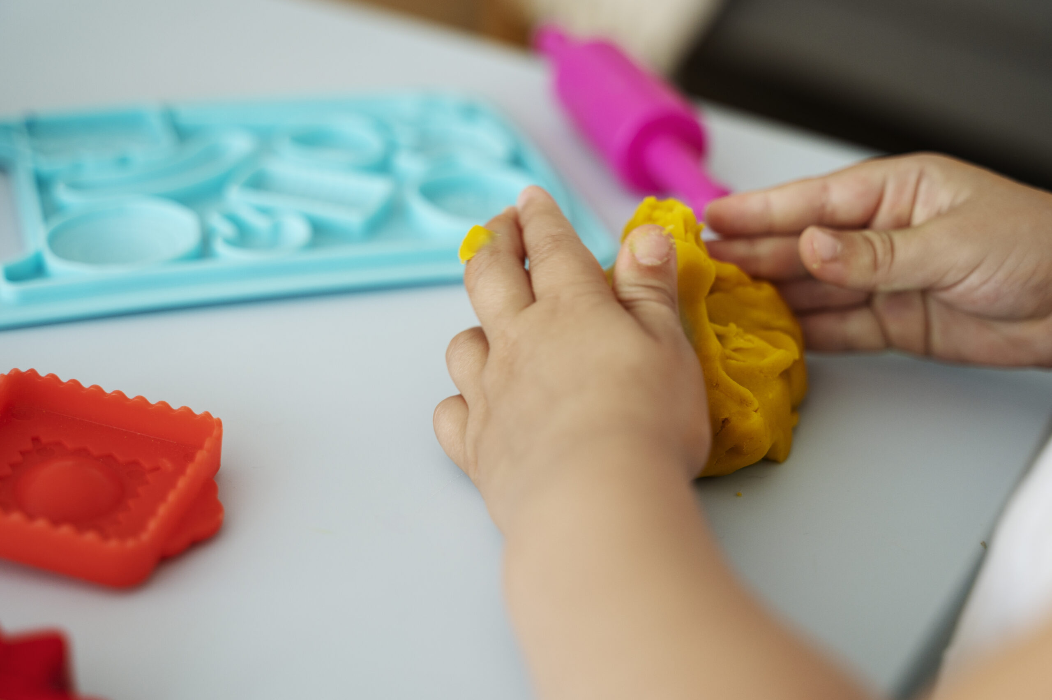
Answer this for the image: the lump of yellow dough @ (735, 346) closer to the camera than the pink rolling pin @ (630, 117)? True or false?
true
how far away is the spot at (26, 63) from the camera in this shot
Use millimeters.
495
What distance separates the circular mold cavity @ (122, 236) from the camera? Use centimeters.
38.5
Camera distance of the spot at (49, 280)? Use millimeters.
351
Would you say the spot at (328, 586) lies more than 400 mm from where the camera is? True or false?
false
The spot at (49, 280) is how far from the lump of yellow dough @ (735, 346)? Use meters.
0.214
